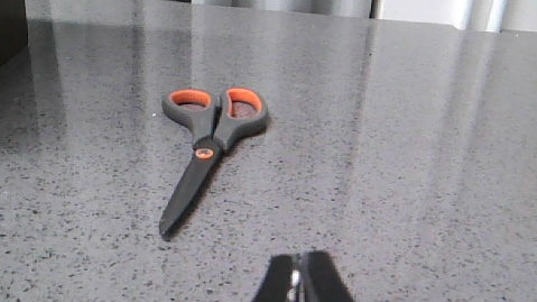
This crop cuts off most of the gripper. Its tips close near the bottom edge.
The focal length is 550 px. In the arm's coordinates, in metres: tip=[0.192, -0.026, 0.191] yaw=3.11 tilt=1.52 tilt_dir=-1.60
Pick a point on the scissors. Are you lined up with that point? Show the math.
Scissors: pixel (232, 116)
Going straight down, the gripper lands: below the image
Offset right in the image ≈ -0.044 m
Offset up in the image ≈ 0.290 m
Image right, in the arm's axes = (cos(yaw), sin(yaw)) = (cos(3.11), sin(3.11)) = (-1.000, 0.032)
Image up, in the arm's axes = (-sin(yaw), cos(yaw)) = (-0.032, -1.000)
Move = offset right × image right + offset up × image up = -0.044 × (-1.000, 0.032) + 0.290 × (-0.032, -1.000) = (0.035, -0.291) m
New position = tip + move = (0.192, -0.026) + (0.035, -0.291) = (0.227, -0.317) m
Distance to move = √(0.035² + (-0.291)²) = 0.293 m
Lined up (within 0.02 m)? 0.293 ≥ 0.02, so no
